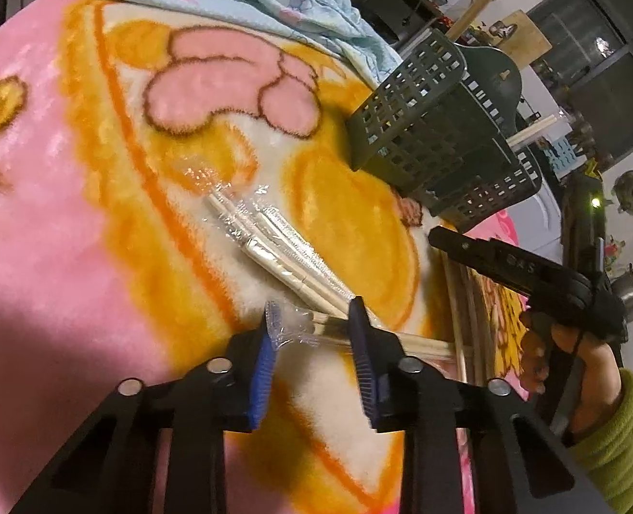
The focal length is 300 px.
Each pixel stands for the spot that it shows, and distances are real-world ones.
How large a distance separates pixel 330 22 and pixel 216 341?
1.162 ft

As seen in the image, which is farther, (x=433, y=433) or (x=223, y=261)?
(x=223, y=261)

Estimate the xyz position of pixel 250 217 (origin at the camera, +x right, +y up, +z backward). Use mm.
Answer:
(-33, 19, -144)

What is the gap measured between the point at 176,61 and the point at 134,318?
6.54 inches

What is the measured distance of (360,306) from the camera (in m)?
0.115

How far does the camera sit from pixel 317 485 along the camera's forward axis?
0.350ft

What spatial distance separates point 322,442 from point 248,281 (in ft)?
0.273

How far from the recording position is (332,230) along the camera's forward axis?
0.582 ft

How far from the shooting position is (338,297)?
0.496 ft

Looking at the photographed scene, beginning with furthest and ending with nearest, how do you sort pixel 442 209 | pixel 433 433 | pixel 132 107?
1. pixel 442 209
2. pixel 132 107
3. pixel 433 433

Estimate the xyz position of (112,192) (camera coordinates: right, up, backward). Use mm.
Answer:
(-88, 27, -103)

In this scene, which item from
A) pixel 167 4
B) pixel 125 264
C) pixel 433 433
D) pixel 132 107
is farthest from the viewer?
pixel 167 4

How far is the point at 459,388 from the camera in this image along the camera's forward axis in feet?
0.228

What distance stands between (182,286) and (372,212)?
0.477 feet

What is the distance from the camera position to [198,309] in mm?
112

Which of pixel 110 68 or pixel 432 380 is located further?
pixel 110 68

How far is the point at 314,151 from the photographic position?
0.198 meters

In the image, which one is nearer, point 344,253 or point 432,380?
point 432,380

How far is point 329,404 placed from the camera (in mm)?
130

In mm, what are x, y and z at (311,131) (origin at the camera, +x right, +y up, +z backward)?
(-3, 93, -207)

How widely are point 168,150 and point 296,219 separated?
0.258 ft

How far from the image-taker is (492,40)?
113.0cm

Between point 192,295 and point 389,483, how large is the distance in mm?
146
